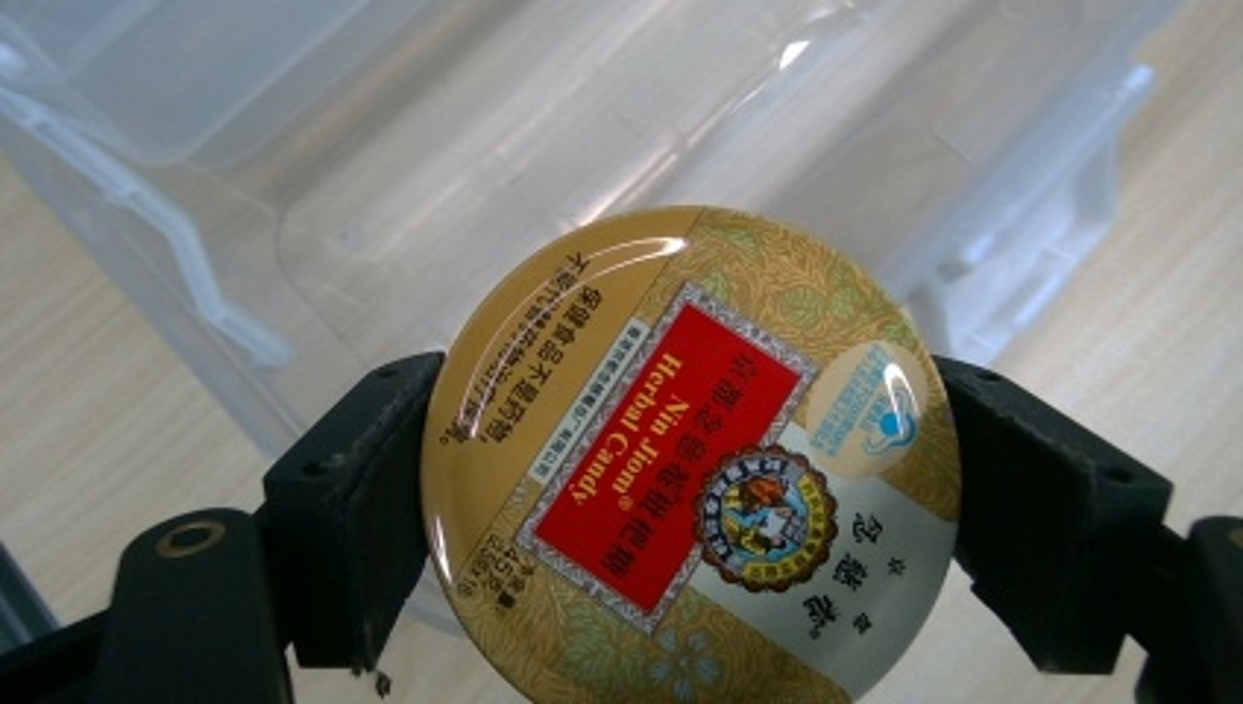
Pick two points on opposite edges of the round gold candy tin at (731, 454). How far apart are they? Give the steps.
True span: about 6.6 cm
Edge pixels: (426, 454), (954, 454)
Span in pixels = 954 - 426 = 528 px
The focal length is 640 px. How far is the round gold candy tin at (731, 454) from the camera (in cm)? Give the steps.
Distance = focal length * true span / span in pixels = 640 * 6.6 / 528 = 8.0 cm
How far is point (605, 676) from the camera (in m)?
0.07
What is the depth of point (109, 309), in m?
0.24
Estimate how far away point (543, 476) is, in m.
0.08
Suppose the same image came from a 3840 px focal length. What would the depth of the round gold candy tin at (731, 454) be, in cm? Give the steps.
Distance = focal length * true span / span in pixels = 3840 * 6.6 / 528 = 48.0 cm
